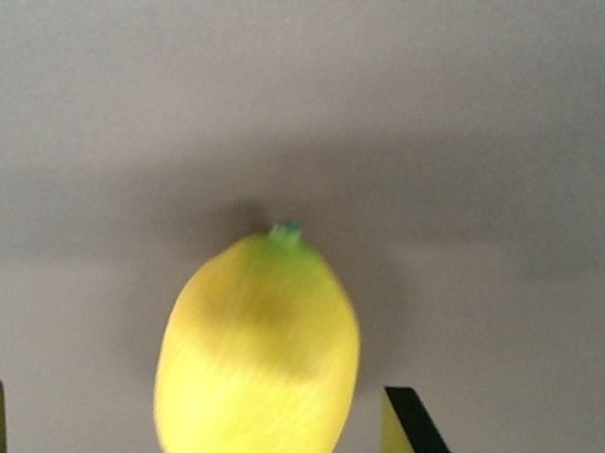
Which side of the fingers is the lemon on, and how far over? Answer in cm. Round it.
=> right by 2 centimeters
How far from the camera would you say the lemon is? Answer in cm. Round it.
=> approx. 18 centimeters
